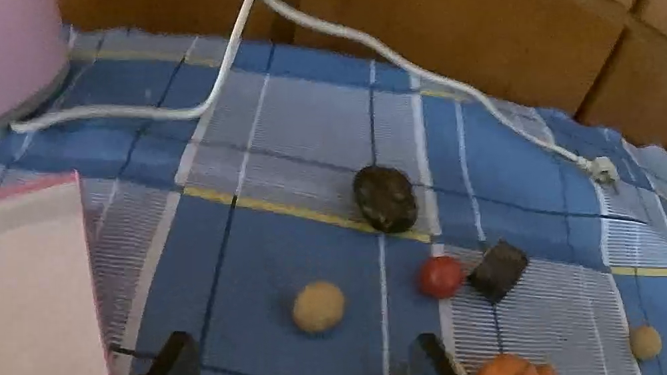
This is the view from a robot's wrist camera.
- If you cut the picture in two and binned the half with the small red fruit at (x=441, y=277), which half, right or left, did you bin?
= right
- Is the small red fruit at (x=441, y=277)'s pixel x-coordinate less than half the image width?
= no
